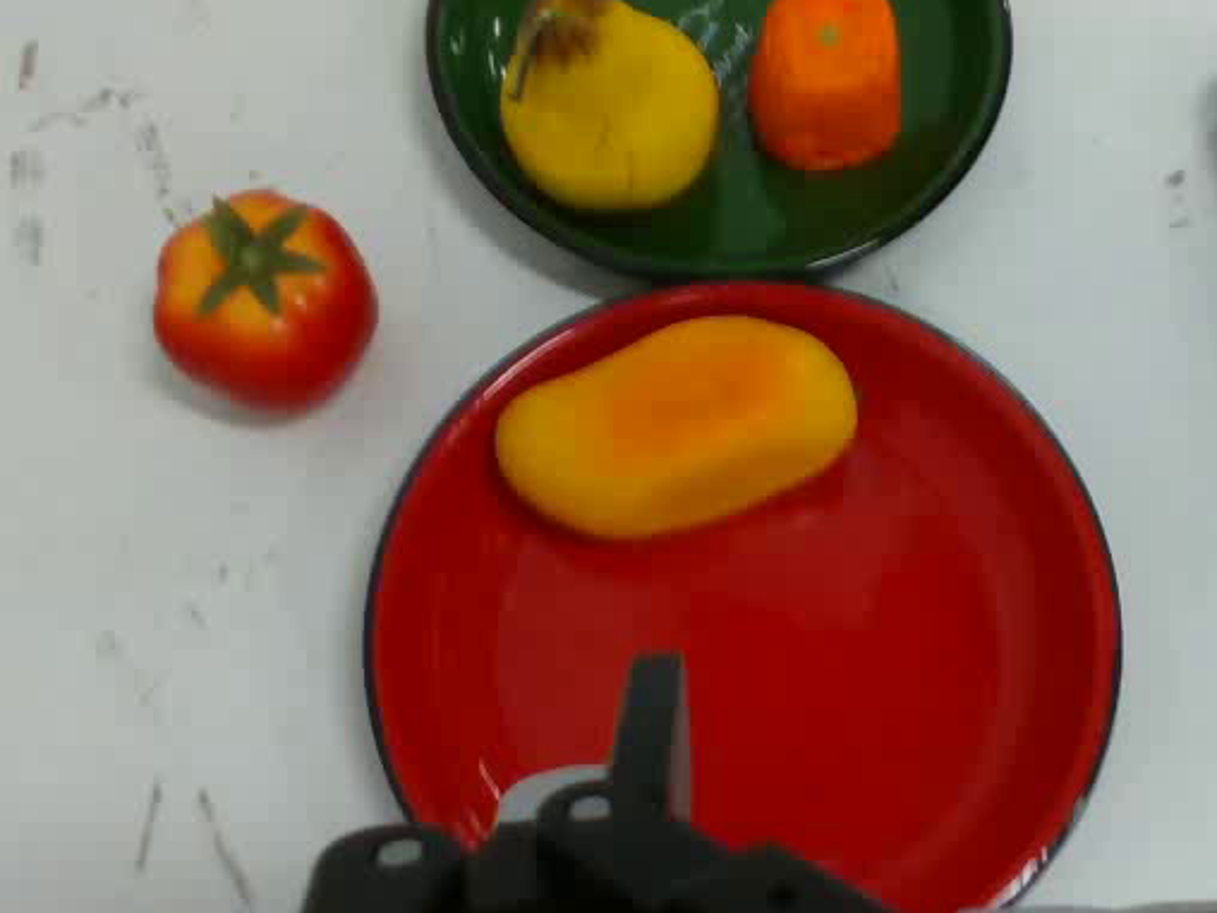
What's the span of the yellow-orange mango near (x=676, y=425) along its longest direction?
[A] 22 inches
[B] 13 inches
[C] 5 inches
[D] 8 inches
C
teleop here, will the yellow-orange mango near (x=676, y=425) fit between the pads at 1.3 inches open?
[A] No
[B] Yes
A
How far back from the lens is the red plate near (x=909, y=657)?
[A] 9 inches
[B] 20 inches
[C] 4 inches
B
